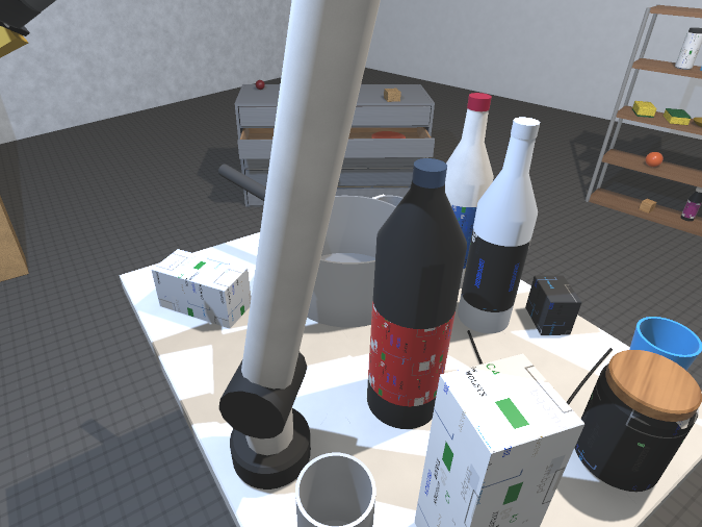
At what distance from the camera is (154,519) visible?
3.566 ft

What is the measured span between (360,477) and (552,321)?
0.399 m

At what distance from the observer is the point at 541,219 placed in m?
2.242

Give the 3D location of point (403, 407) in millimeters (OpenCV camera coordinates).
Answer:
(58, 161, 553)

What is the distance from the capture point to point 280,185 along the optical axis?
323 millimetres

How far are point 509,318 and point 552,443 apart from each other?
38.8cm

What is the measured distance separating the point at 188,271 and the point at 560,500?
0.537 m

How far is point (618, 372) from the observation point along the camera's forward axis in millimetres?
486

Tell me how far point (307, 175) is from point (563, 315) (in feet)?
1.684

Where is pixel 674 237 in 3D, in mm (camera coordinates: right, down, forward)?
(1406, -113, 2133)

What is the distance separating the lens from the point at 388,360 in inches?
20.58

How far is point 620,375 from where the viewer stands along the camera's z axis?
48.2cm

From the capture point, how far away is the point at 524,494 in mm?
367

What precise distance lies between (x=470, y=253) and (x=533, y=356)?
164 mm

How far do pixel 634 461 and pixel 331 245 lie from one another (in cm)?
53.1

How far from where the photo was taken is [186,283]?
687 mm

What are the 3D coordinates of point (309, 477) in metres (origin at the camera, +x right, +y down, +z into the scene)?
(-0.036, 0.182, 0.423)

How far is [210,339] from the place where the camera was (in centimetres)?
68.6
